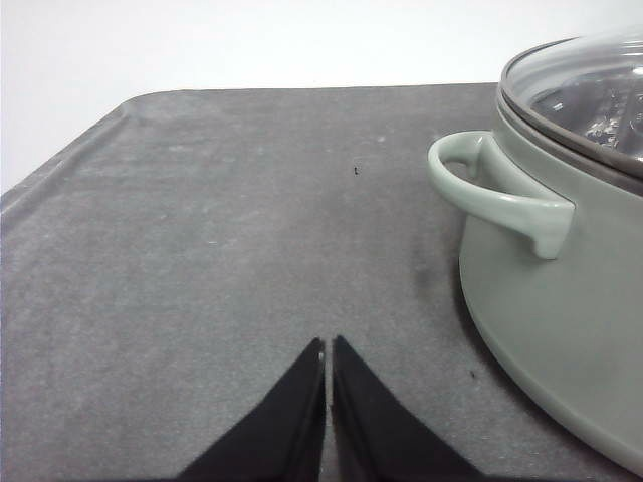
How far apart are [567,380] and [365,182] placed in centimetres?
29.5

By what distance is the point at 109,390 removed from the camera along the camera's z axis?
26.0 centimetres

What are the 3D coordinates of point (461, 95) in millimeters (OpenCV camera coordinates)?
(185, -210, 666)

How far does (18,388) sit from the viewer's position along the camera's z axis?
0.864ft

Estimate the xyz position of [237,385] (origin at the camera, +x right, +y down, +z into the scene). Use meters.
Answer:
(-0.055, 0.082, 0.260)

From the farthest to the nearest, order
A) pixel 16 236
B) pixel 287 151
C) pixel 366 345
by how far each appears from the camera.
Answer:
pixel 287 151, pixel 16 236, pixel 366 345

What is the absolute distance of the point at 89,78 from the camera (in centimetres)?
71.7

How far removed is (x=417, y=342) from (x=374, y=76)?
533 mm

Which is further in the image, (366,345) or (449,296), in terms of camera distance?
(449,296)

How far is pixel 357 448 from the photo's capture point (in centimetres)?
8.2

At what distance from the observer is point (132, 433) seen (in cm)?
23.8

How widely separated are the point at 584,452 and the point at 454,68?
605 millimetres

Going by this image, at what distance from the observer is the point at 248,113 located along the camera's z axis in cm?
64.6

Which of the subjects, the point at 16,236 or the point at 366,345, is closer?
the point at 366,345

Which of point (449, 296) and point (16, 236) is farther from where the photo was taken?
point (16, 236)

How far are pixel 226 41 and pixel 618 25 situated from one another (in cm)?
56.9

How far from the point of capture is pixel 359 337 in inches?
11.20

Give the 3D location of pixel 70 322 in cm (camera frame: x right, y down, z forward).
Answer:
(-17.5, 5.5, 30.5)

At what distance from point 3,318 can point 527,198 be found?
33.6 centimetres

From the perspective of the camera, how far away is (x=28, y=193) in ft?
1.493

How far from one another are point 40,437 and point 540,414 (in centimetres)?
25.9

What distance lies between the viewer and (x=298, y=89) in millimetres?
728

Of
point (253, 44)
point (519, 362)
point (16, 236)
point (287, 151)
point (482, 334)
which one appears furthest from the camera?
point (253, 44)
